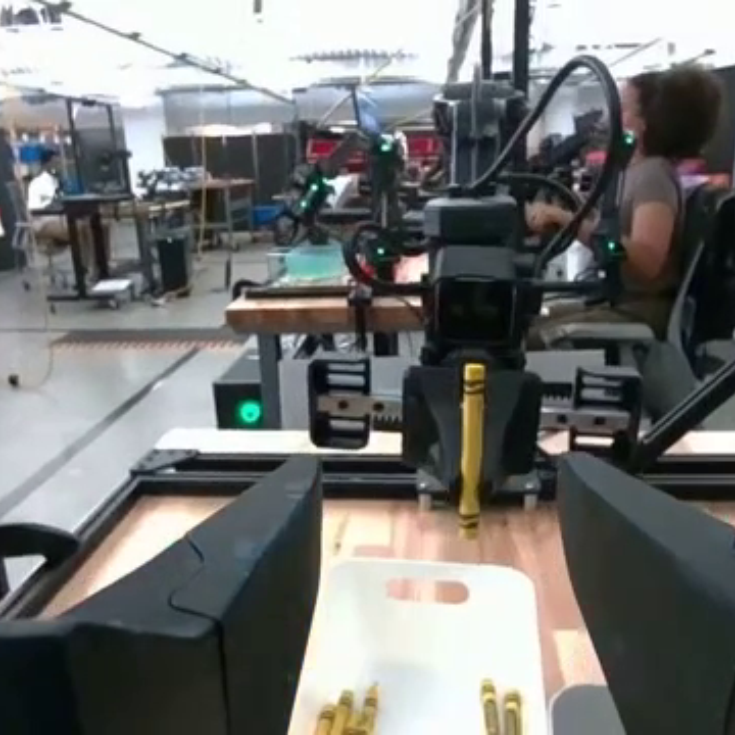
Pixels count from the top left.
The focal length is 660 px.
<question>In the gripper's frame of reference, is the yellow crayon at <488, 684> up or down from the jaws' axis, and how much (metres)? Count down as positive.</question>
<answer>0.29</answer>
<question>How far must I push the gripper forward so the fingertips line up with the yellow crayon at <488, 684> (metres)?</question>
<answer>0.25</answer>
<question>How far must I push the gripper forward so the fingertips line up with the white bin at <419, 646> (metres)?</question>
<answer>0.27</answer>
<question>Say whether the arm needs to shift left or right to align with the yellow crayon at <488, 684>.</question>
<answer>right</answer>
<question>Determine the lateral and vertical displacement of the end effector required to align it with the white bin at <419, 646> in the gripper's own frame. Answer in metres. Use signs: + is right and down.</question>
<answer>[0.01, 0.28]</answer>
